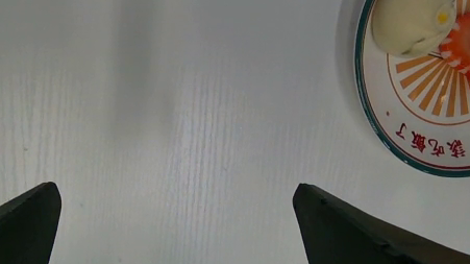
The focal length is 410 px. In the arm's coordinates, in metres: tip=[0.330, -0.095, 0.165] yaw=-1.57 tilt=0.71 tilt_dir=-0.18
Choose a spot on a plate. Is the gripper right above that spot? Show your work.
Plate: pixel (437, 121)
Going straight down, the gripper lands at: (149, 134)
Gap right in the image ≈ 0.231 m
Gap up in the image ≈ 0.011 m
Image right, in the arm's axes = (cos(yaw), sin(yaw)) = (cos(-1.57), sin(-1.57)) = (0.001, -1.000)
Image up, in the arm's axes = (-sin(yaw), cos(yaw)) = (1.000, 0.001)
Move = gap right * image right + gap up * image up = 0.231 * (0.001, -1.000) + 0.011 * (1.000, 0.001) = (0.011, -0.231) m
New position = tip + move = (0.330, -0.095) + (0.011, -0.231) = (0.341, -0.326) m
Distance to move = sqrt(0.011^2 + (-0.231)^2) = 0.231 m
Lined up (within 0.02 m)? 0.231 >= 0.02, so no
